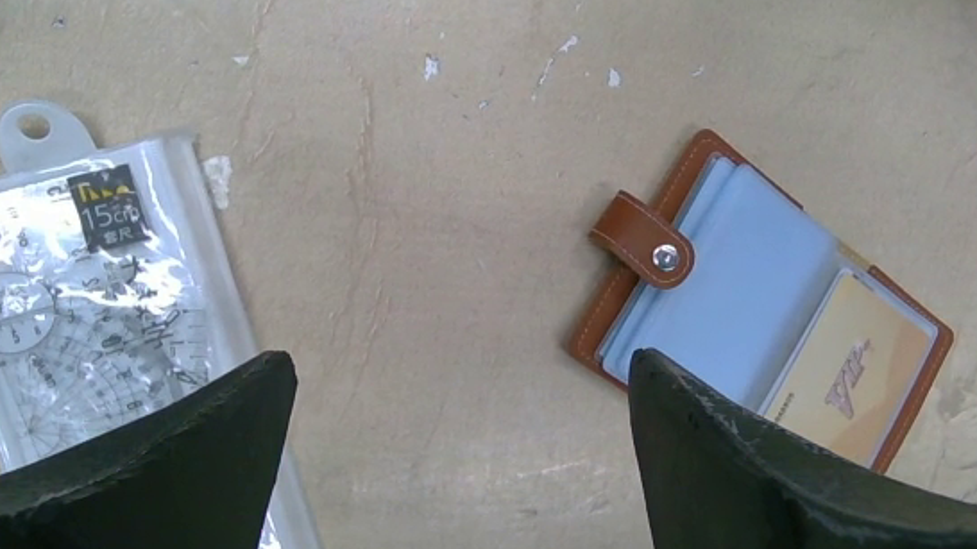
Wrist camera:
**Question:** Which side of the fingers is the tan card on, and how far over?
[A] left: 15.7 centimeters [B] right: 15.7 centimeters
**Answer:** B

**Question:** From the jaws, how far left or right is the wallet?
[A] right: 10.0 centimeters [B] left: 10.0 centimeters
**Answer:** A

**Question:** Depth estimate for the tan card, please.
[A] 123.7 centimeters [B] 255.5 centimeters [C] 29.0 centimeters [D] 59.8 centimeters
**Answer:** C

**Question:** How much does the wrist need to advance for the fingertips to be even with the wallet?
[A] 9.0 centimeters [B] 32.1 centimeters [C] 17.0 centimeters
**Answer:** A

